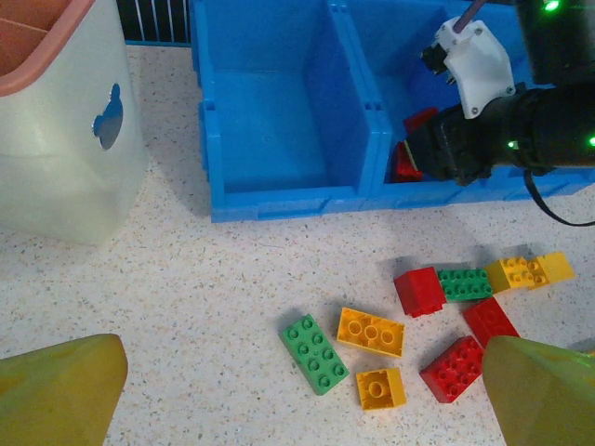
The surface at column 130, row 105 appears at a camera distance of 29.5 cm.
Looking at the surface at column 550, row 206 and the surface at column 556, row 275, the camera sits closer to the surface at column 556, row 275.
The camera depth at the surface at column 473, row 40 is 29.3 cm.
Along the camera's viewing axis, the surface at column 102, row 209 is 29.4 cm out.
Looking at the surface at column 81, row 20 and the surface at column 321, row 170, the one further back is the surface at column 321, row 170.
